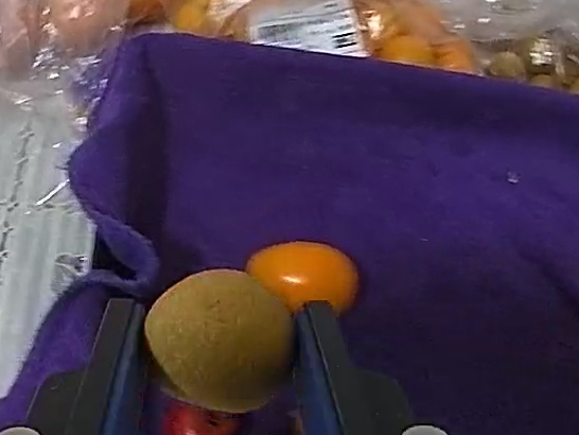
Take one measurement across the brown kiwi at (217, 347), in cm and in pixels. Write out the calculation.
Physical span ≈ 2.6 cm
Edges: (208, 409), (229, 270)
Span in the image = sqrt((229 - 208)^2 + (409 - 270)^2) = 141 px
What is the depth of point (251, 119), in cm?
30.7
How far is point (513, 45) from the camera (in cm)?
35.8
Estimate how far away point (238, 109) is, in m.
0.305
